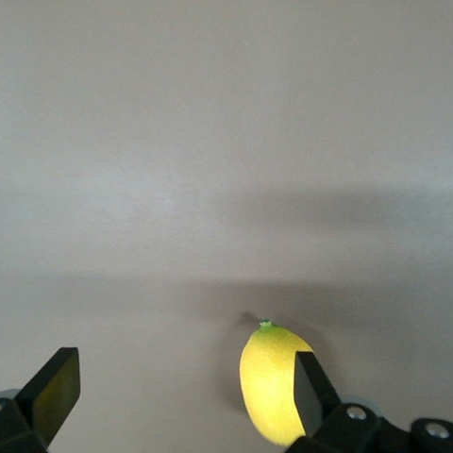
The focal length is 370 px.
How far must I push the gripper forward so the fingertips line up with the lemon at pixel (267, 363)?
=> 9.6 centimetres
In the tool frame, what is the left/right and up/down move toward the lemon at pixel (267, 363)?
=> 5.1 centimetres to the right, 4.2 centimetres down
